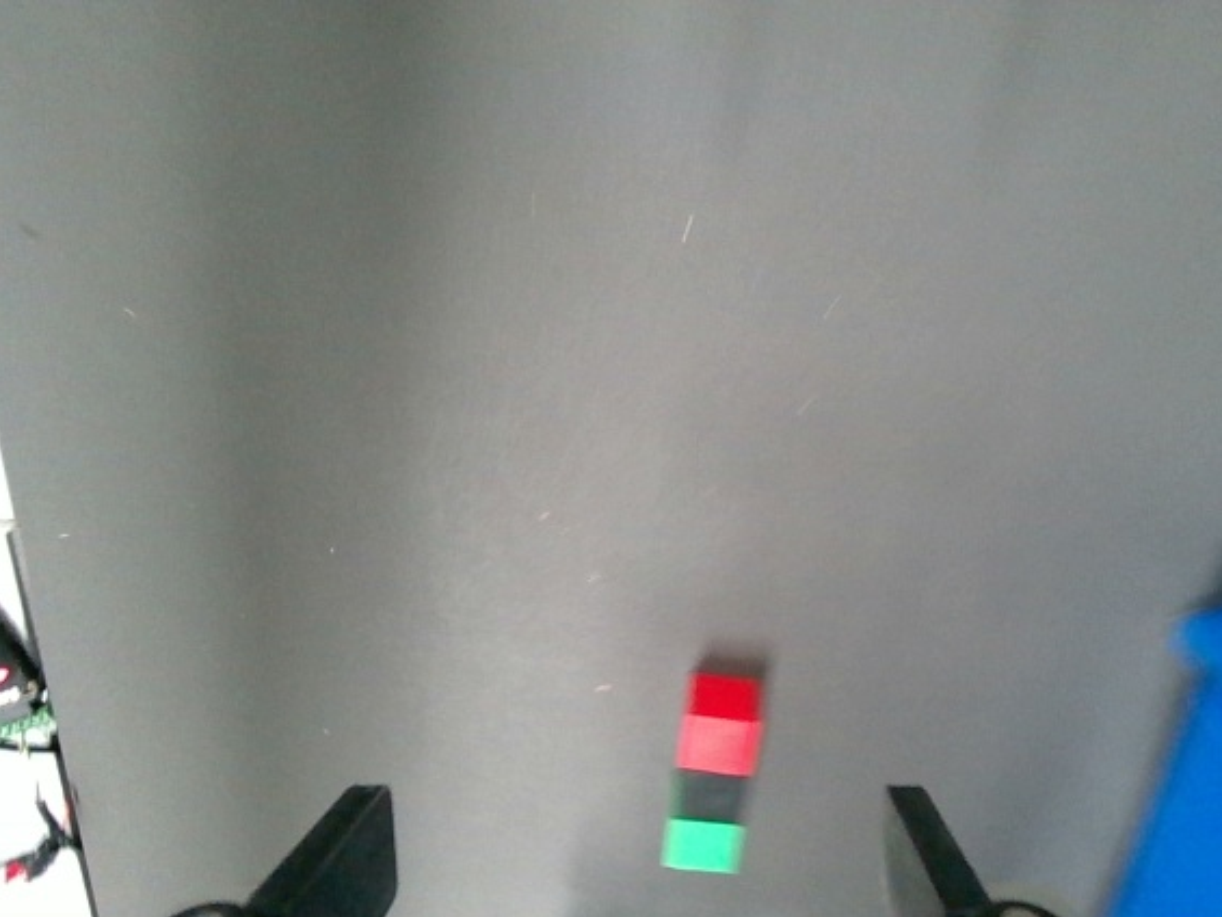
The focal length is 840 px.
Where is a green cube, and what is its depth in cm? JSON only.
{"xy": [697, 844], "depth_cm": 43.7}
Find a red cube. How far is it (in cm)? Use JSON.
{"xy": [721, 729], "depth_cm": 39.8}
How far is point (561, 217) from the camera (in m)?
0.341
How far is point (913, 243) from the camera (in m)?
0.344
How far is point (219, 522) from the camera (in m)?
0.393
